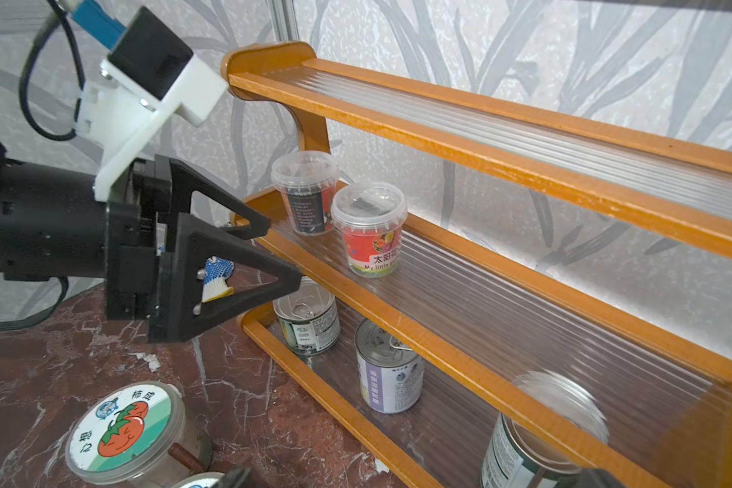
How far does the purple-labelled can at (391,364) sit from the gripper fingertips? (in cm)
24 centimetres

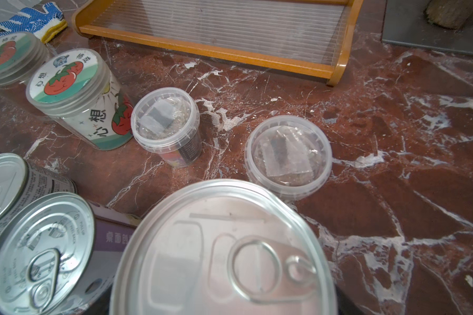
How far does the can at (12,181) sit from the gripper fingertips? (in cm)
22 centimetres

